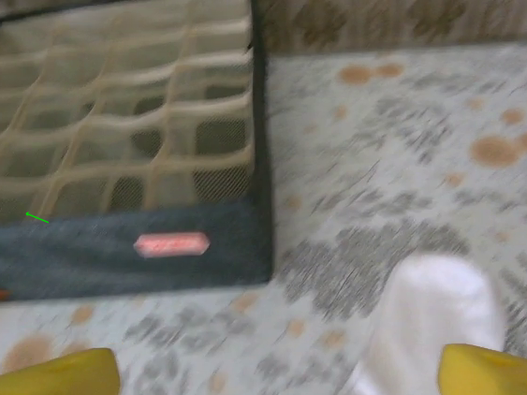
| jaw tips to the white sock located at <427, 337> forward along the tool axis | 5.1in |
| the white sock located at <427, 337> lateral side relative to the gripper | Right |
